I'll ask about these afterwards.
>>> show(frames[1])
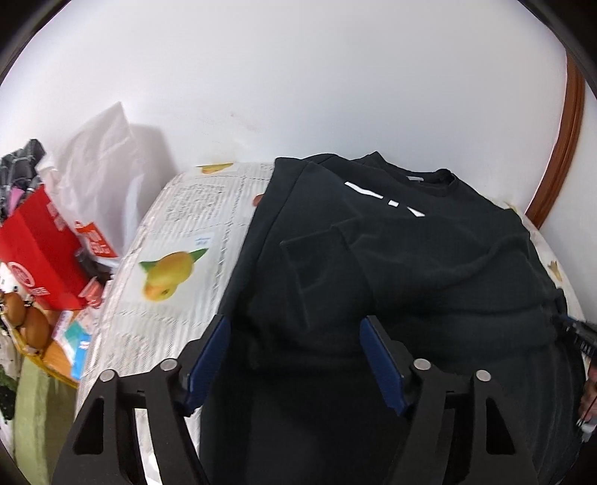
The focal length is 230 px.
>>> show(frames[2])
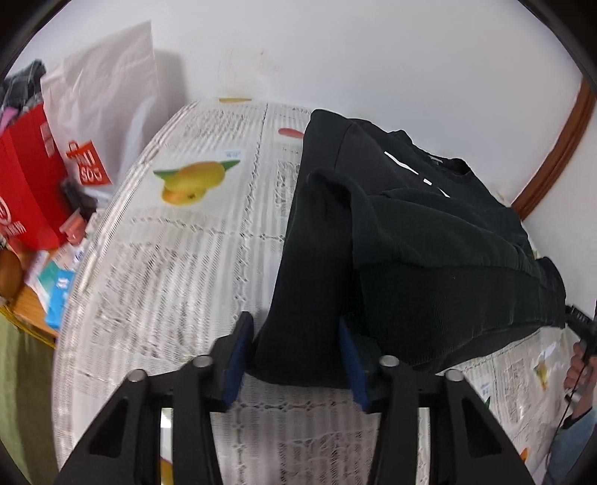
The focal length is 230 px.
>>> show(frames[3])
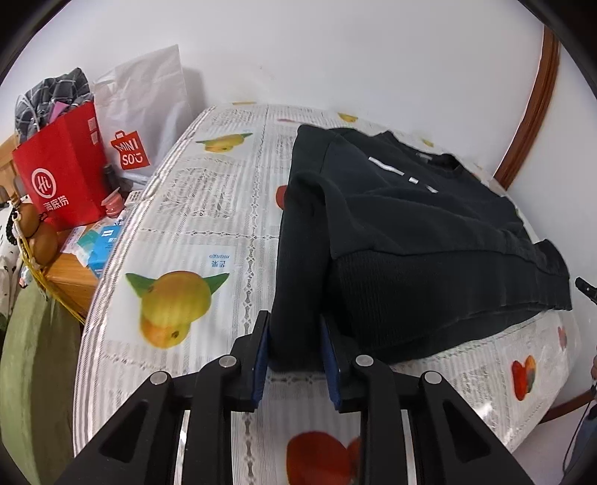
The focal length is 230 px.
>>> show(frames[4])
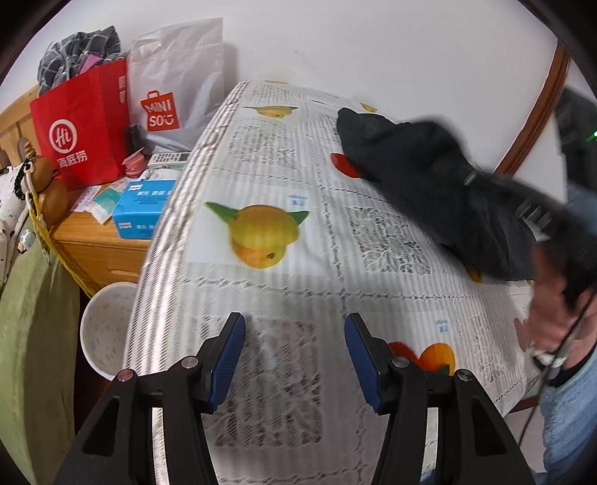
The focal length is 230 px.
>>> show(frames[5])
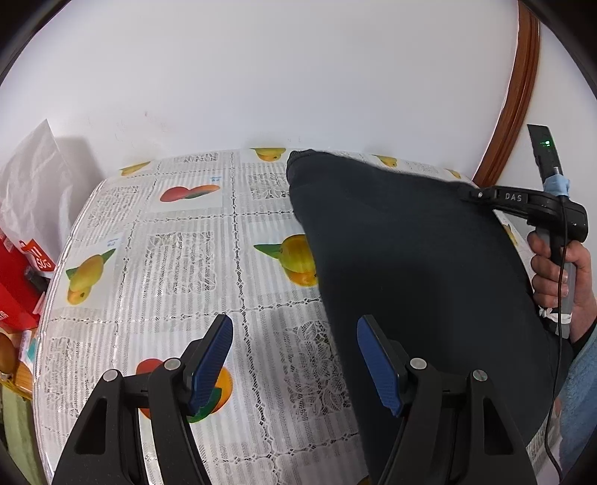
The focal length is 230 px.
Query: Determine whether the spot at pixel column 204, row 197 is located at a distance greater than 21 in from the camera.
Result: No
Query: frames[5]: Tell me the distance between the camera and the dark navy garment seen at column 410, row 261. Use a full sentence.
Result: The z-distance from the camera to the dark navy garment seen at column 410, row 261 is 7 in.
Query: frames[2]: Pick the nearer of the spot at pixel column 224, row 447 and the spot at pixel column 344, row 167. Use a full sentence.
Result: Comparing how far the spot at pixel column 224, row 447 and the spot at pixel column 344, row 167 are from the camera, the nearer is the spot at pixel column 224, row 447.
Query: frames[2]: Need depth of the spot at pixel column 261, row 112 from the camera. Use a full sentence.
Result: Relative to the camera, the spot at pixel column 261, row 112 sits at a depth of 12 in.
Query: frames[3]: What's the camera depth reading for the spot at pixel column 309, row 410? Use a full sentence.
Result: Relative to the camera, the spot at pixel column 309, row 410 sits at a depth of 5 in.
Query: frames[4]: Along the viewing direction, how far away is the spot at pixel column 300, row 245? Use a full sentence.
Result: The photo places the spot at pixel column 300, row 245 at a depth of 7 in.
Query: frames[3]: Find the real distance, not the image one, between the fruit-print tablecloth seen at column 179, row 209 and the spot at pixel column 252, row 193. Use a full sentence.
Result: From the fruit-print tablecloth seen at column 179, row 209 to the spot at pixel column 252, row 193 it is 3 in.
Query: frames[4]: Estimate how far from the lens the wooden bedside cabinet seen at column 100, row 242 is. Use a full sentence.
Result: The z-distance from the camera to the wooden bedside cabinet seen at column 100, row 242 is 12 in.
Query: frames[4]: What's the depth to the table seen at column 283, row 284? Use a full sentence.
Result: The range from the camera to the table seen at column 283, row 284 is 6 in.
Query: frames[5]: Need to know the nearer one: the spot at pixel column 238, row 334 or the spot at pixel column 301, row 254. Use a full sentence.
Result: In the comparison between the spot at pixel column 238, row 334 and the spot at pixel column 301, row 254, the closer to the camera is the spot at pixel column 238, row 334.
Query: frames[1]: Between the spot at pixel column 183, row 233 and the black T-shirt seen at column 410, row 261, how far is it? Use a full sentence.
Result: The black T-shirt seen at column 410, row 261 and the spot at pixel column 183, row 233 sit about 11 in from each other.
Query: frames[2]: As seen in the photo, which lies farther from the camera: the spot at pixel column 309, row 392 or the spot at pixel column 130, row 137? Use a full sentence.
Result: Comparing the spot at pixel column 309, row 392 with the spot at pixel column 130, row 137, the object at greater depth is the spot at pixel column 130, row 137.
